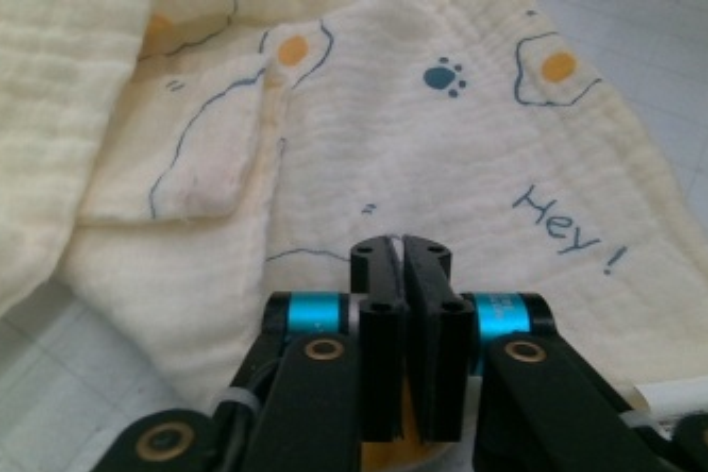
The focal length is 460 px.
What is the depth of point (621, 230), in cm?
12.6
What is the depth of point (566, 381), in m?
0.063
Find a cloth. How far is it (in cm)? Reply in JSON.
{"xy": [428, 122], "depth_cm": 14.7}
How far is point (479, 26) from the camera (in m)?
0.170
